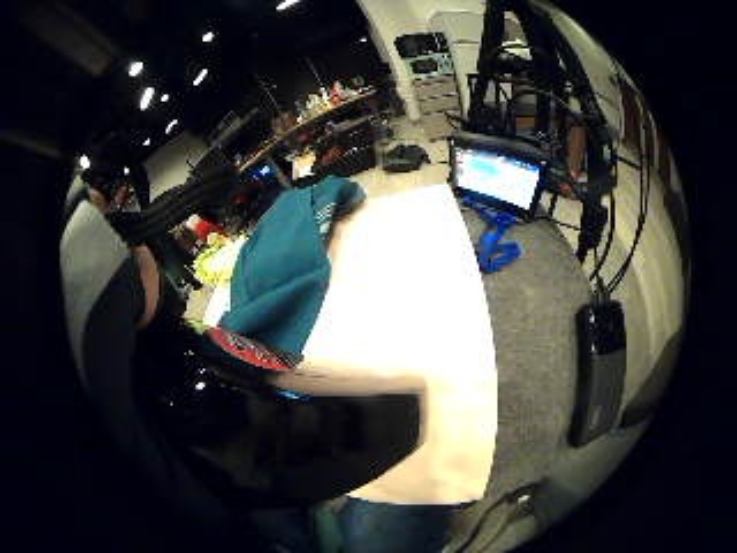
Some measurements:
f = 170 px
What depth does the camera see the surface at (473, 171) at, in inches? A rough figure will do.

About 8 in

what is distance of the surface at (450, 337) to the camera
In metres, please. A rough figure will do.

About 0.15 m

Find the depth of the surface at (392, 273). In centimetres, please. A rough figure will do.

About 22 cm

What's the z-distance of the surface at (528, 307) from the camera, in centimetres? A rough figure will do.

About 14 cm

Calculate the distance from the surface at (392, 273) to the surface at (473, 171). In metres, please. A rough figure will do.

About 0.18 m

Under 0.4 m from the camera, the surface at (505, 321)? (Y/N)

Y

